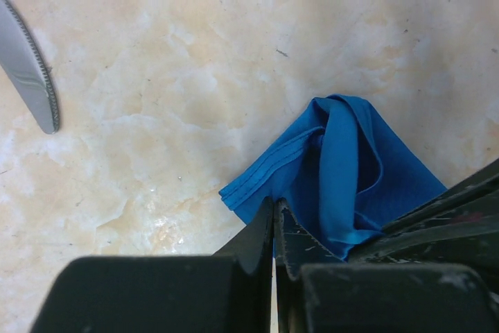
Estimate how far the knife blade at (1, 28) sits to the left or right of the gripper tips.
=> 147 millimeters left, approximately.
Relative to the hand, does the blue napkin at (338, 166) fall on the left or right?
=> Hmm, right.
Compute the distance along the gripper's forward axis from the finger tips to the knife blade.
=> Something like 78 millimeters.
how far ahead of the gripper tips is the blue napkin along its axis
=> About 9 millimeters, forward only.
